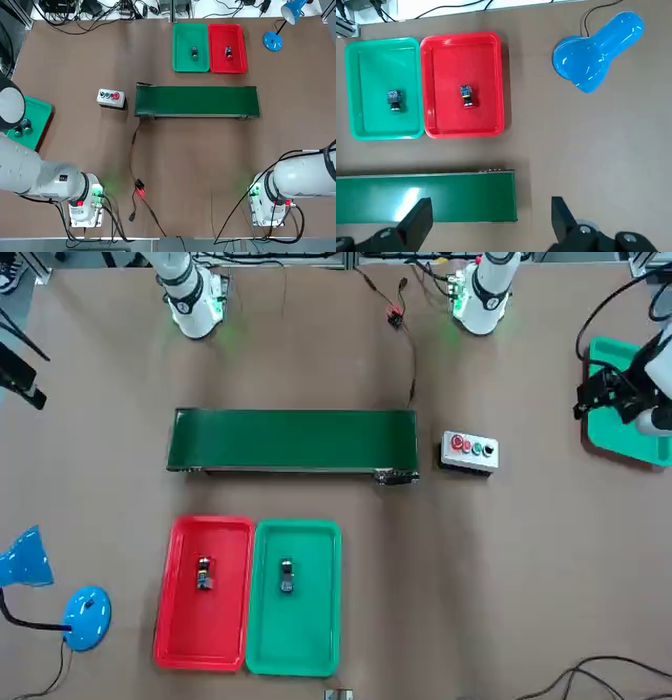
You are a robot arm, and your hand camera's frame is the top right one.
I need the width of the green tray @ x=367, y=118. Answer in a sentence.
The green tray @ x=367, y=118 is approximately 26.2 cm in width.
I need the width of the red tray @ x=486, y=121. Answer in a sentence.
The red tray @ x=486, y=121 is approximately 26.3 cm in width.
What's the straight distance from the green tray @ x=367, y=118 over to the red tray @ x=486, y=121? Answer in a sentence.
The green tray @ x=367, y=118 and the red tray @ x=486, y=121 are 42.4 cm apart.
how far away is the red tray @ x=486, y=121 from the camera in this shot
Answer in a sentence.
The estimated depth of the red tray @ x=486, y=121 from the camera is 67.7 cm.
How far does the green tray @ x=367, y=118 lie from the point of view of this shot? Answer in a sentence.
The camera is separated from the green tray @ x=367, y=118 by 71.1 cm.
